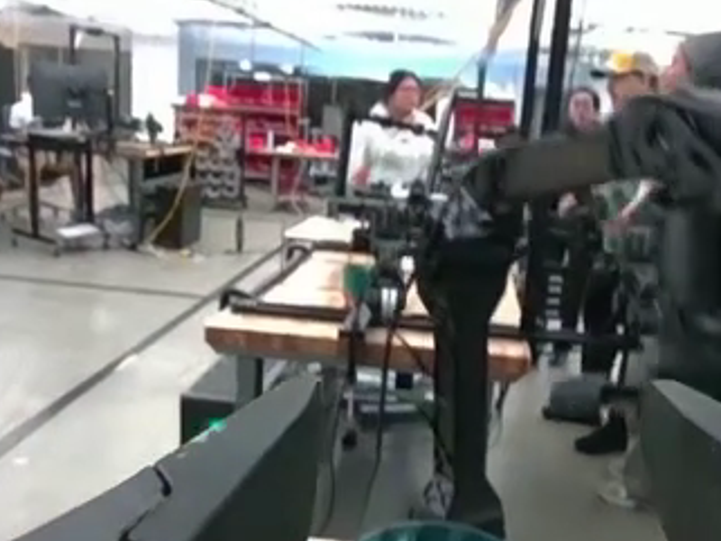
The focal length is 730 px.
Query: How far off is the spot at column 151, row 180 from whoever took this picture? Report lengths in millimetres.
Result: 5934 mm.
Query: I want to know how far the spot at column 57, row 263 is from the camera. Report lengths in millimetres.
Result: Estimated at 5545 mm.
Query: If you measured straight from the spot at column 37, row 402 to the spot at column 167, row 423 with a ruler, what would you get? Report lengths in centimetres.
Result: My estimate is 61.4 cm.
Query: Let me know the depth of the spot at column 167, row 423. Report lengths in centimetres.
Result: Close to 313.4 cm.
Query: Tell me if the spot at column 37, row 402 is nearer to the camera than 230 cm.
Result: no
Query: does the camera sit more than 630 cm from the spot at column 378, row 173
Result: no
